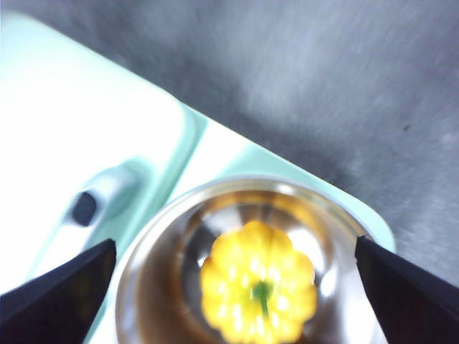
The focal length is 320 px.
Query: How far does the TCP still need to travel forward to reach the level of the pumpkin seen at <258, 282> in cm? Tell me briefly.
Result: 6.0 cm along the approach axis.
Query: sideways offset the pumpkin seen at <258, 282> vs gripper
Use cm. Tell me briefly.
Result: Approximately 1.4 cm to the right.
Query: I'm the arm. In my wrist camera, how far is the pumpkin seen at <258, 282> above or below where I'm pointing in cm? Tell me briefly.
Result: Jog 6.6 cm down.
